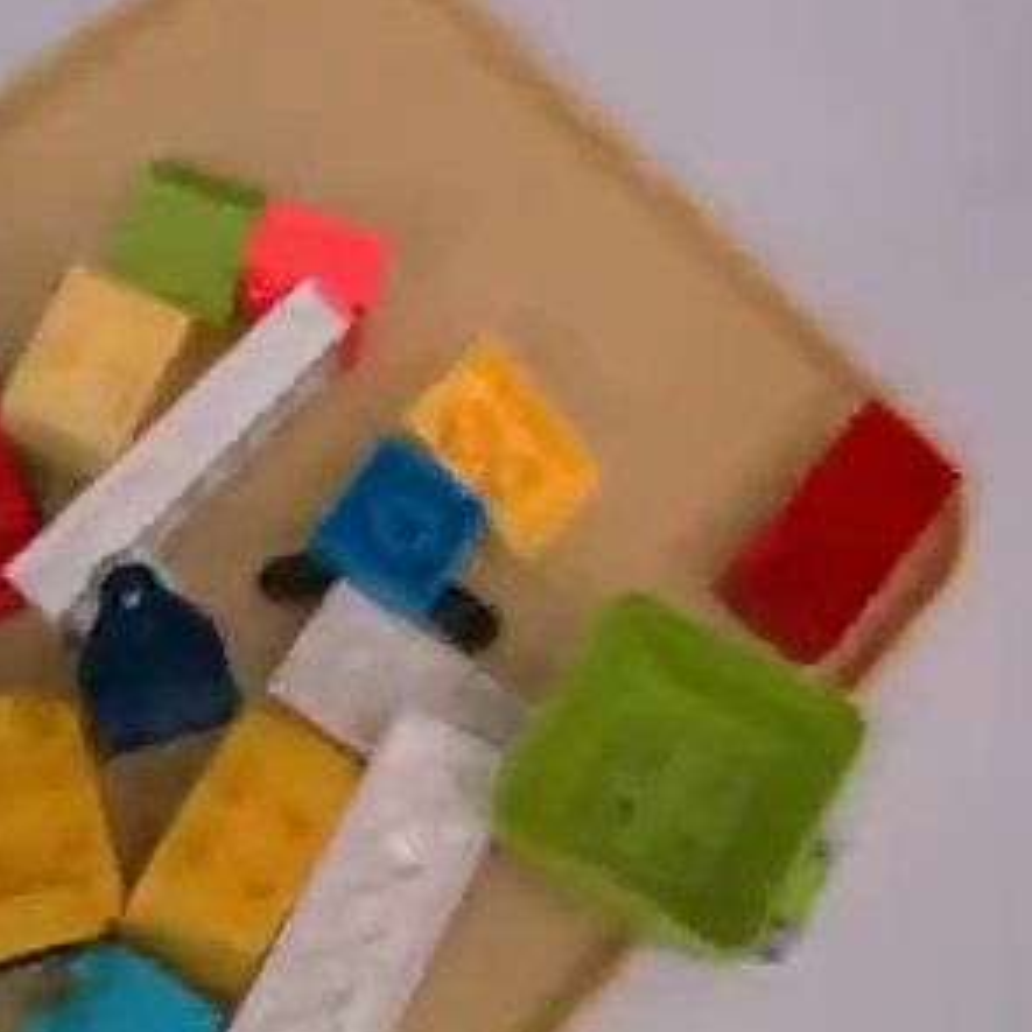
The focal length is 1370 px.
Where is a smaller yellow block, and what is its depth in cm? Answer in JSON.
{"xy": [243, 837], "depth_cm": 30.6}
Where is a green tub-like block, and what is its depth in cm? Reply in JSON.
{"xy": [669, 778], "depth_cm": 31.7}
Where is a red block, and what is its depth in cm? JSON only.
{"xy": [844, 529], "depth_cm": 34.7}
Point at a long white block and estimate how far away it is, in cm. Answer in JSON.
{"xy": [365, 946], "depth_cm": 30.6}
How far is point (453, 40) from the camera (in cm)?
38.9
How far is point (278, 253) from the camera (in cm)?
33.1
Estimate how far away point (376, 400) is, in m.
0.359
